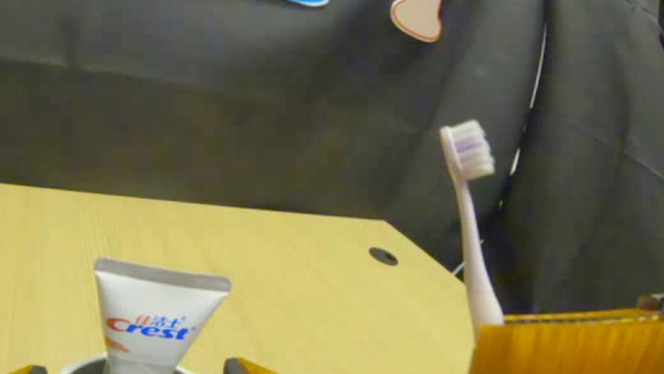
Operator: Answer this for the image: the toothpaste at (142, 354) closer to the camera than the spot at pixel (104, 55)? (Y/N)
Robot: Y
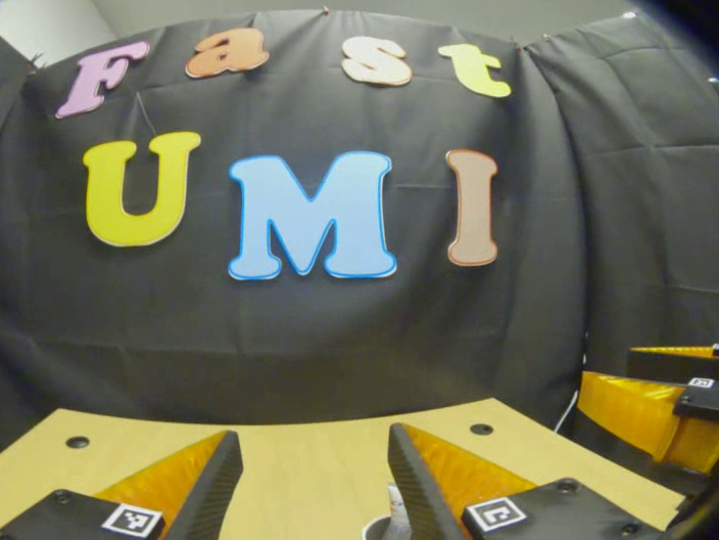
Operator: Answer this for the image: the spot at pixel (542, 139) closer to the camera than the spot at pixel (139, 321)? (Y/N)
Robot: N
